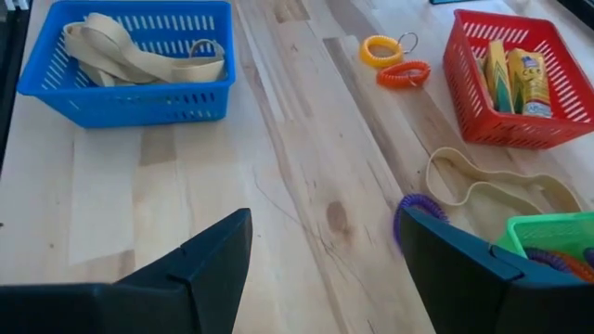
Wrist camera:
Prompt: Test item: indicate whether the blue plastic basket located at (148, 107) is located left or right of the gripper.
(A) left
(B) right
Response: (A)

Prompt: Do you need to move left to be aligned with the green plastic basket located at (548, 239)?
(A) No
(B) Yes
Response: (A)

Prompt: If the gripper were to line up with the red plastic basket located at (520, 79), would it shift left or right?
(A) left
(B) right
Response: (B)

